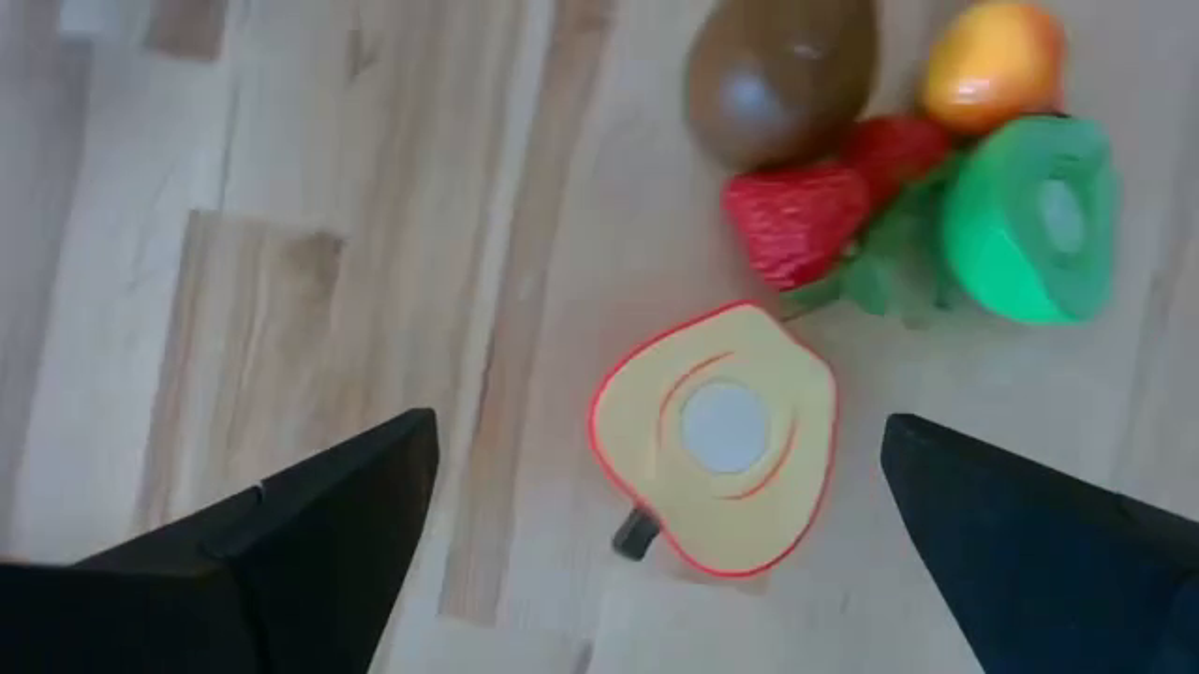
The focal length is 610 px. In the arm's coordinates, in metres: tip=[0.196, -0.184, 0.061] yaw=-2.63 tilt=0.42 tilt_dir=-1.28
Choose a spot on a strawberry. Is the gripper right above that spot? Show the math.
Strawberry: at (802, 212)
Spot straight below the gripper: (637, 433)
Gap right in the image ≈ 0.037 m
Gap up in the image ≈ 0.050 m
Image right, in the arm's axes = (cos(yaw), sin(yaw)) = (cos(-2.63), sin(-2.63)) = (-0.872, -0.490)
Image up, in the arm's axes = (-sin(yaw), cos(yaw)) = (0.490, -0.872)
Move = gap right * image right + gap up * image up = 0.037 * (-0.872, -0.490) + 0.050 * (0.490, -0.872) = (-0.008, -0.062) m
Target = tip + move = (0.196, -0.184) + (-0.008, -0.062) = (0.188, -0.246) m
Distance to move = sqrt((-0.008)^2 + (-0.062)^2) = 0.063 m
Lined up (within 0.02 m)? 0.063 >= 0.02, so no
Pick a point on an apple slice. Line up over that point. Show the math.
Apple slice: at (714, 435)
Spot straight below the gripper: (637, 433)
Gap right in the image ≈ 0.017 m
Gap up in the image ≈ 0.000 m
Image right, in the arm's axes = (cos(yaw), sin(yaw)) = (cos(-2.63), sin(-2.63)) = (-0.872, -0.490)
Image up, in the arm's axes = (-sin(yaw), cos(yaw)) = (0.490, -0.872)
Move = gap right * image right + gap up * image up = 0.017 * (-0.872, -0.490) + 0.000 * (0.490, -0.872) = (-0.015, -0.008) m
Target = tip + move = (0.196, -0.184) + (-0.015, -0.008) = (0.181, -0.192) m
Distance to move = sqrt((-0.015)^2 + (-0.008)^2) = 0.017 m
Already lined up (within 0.02 m)? 0.017 < 0.02, so yes
